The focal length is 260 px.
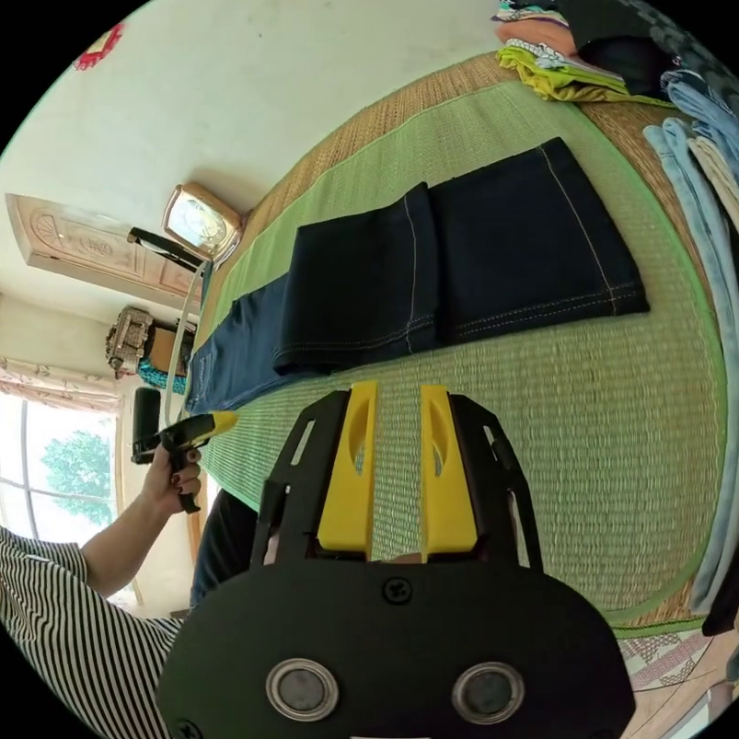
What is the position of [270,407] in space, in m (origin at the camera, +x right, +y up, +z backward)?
(-0.147, -0.053, -0.361)

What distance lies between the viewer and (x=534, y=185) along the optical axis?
156 millimetres

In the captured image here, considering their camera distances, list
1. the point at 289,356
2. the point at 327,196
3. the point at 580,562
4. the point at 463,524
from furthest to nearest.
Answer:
the point at 327,196 → the point at 289,356 → the point at 580,562 → the point at 463,524

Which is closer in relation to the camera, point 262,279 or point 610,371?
point 610,371

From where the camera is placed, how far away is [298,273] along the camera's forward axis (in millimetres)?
263

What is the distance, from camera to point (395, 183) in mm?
284

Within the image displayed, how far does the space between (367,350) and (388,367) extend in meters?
0.03

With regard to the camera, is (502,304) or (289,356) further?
(289,356)

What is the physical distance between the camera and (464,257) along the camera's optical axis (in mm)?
189

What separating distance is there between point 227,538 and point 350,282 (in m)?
0.48

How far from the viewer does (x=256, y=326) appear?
0.45m

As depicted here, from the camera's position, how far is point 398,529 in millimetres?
179

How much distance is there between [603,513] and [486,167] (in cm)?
30.6

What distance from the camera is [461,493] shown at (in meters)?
0.07

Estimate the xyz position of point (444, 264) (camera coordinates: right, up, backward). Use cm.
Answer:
(6.2, 9.0, -20.1)

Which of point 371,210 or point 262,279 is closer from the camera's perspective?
point 371,210

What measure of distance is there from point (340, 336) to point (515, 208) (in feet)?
0.63

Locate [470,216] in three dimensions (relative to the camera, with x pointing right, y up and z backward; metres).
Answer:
(0.085, 0.137, -0.193)

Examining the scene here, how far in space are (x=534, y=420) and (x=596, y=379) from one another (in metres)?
0.05

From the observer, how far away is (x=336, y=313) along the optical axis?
0.25 metres

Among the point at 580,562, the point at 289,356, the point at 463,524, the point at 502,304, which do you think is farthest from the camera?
the point at 289,356

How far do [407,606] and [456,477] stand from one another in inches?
1.62

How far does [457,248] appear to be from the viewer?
0.20 m
